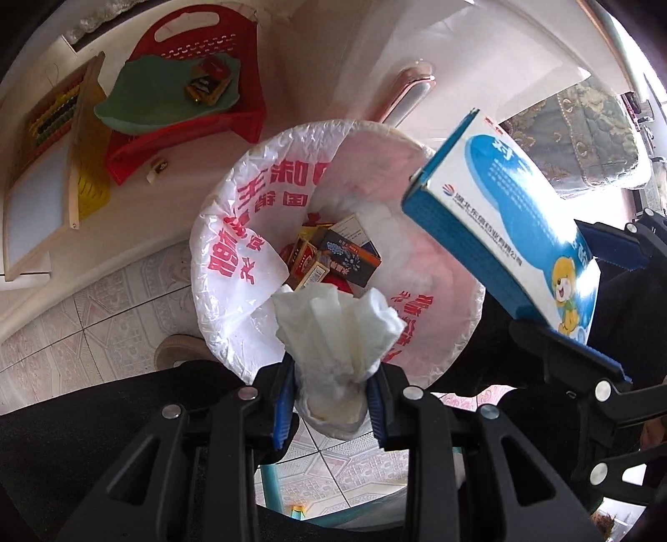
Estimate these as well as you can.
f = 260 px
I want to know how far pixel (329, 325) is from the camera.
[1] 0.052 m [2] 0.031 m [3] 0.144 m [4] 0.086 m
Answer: 4
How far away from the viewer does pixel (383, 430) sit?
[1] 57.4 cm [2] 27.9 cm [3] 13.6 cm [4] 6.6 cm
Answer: 4
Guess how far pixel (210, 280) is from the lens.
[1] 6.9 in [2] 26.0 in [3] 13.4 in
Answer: 1
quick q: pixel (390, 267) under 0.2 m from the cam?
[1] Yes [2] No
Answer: 2
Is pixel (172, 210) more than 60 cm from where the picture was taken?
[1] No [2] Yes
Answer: 1
